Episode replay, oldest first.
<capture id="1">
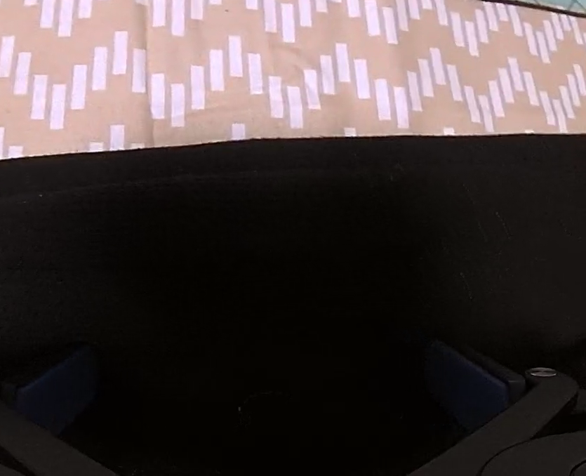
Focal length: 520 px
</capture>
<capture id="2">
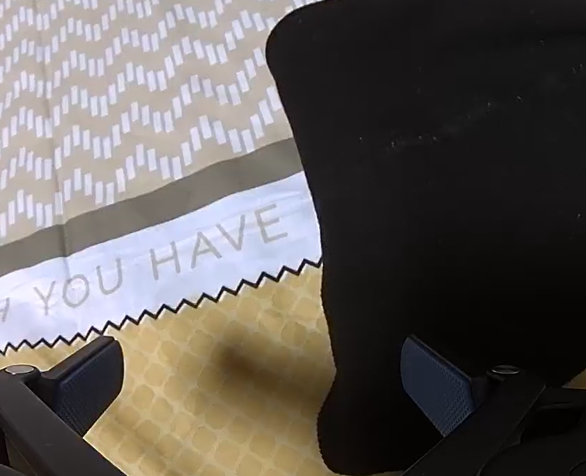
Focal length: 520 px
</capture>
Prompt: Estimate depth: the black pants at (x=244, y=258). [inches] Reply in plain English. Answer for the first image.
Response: It's about 5.7 in away.

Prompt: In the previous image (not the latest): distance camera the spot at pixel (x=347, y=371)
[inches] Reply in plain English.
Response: Around 5.7 in.

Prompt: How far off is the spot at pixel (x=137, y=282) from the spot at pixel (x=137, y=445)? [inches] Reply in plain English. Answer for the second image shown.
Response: ~3.3 in

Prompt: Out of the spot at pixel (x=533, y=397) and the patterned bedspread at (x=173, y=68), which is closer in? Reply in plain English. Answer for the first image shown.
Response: The spot at pixel (x=533, y=397) is closer to the camera.

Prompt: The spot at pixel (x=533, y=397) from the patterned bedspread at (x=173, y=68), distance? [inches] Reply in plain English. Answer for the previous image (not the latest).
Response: Just about 5.9 in.

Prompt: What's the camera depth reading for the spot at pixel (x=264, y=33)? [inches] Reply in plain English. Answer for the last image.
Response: 12.2 in or so.

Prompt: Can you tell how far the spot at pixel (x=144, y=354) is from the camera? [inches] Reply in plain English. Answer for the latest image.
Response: I'd say 9.9 in.

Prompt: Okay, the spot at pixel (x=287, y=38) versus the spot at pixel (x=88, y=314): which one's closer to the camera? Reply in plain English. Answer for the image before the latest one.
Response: The spot at pixel (x=88, y=314).

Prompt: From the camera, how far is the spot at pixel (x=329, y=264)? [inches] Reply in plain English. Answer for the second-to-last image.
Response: Roughly 5.9 in.

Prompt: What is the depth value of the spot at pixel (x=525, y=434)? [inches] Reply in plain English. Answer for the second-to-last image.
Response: 3.1 in, roughly.

